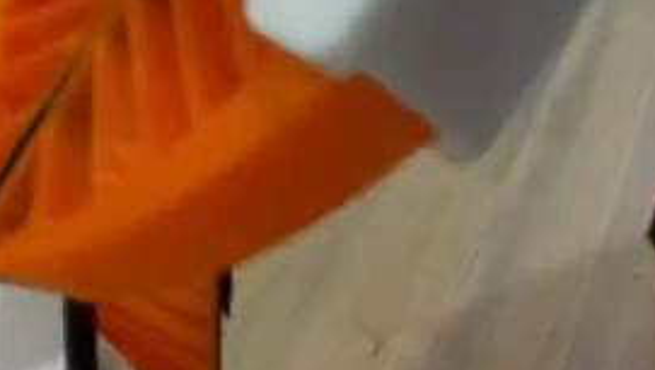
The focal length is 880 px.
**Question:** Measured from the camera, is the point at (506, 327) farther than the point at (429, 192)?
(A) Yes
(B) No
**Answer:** (B) No

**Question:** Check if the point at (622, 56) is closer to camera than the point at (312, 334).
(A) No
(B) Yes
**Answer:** (A) No

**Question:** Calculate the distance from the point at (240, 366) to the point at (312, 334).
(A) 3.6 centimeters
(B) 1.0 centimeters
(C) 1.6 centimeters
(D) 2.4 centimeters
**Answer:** (A) 3.6 centimeters

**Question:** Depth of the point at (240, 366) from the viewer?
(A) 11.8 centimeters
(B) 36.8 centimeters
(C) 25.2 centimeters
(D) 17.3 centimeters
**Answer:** (B) 36.8 centimeters

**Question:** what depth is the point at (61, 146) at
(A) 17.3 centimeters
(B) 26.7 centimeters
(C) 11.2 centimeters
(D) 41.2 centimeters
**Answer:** (C) 11.2 centimeters

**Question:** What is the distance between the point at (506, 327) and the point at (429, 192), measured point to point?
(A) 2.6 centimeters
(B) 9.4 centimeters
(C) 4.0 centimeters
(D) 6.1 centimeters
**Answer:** (B) 9.4 centimeters

